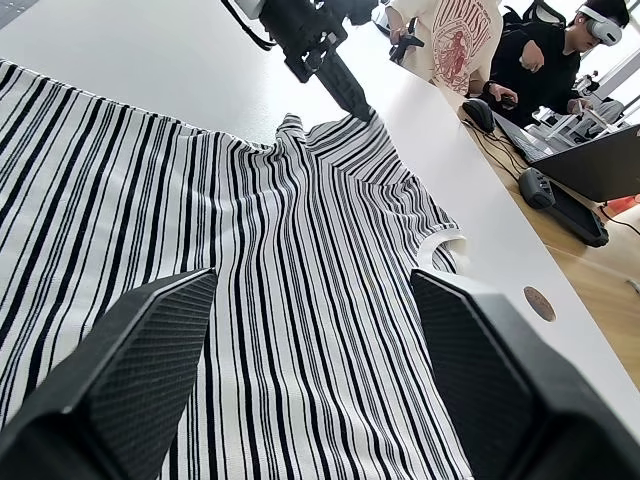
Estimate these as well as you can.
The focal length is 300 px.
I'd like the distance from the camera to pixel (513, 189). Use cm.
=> 59.4 cm
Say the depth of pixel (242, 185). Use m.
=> 0.254 m
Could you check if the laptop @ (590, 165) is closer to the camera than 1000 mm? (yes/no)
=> yes
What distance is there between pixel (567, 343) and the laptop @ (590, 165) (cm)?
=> 57.5 cm
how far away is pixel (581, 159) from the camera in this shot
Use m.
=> 0.685 m
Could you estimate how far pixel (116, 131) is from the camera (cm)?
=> 22.9 cm
